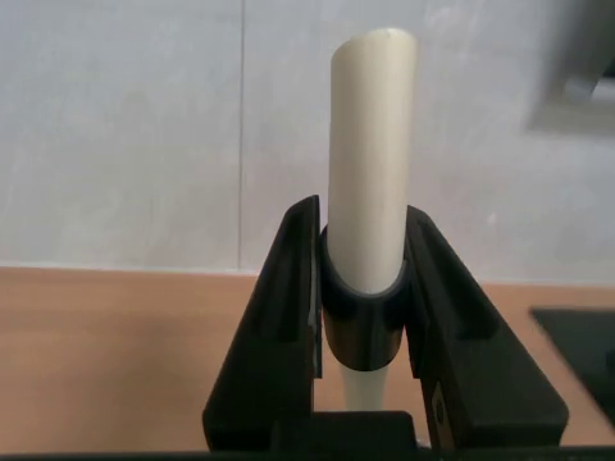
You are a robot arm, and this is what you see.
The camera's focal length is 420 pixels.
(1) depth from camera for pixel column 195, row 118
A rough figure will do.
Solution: 604 mm.
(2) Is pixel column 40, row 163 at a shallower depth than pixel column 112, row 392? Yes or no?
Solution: No.
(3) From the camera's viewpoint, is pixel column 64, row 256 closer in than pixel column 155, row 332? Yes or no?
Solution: No.
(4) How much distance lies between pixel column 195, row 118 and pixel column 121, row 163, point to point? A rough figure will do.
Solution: 135 mm.
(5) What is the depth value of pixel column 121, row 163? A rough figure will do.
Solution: 632 mm.
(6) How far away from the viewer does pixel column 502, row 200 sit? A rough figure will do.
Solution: 720 mm.
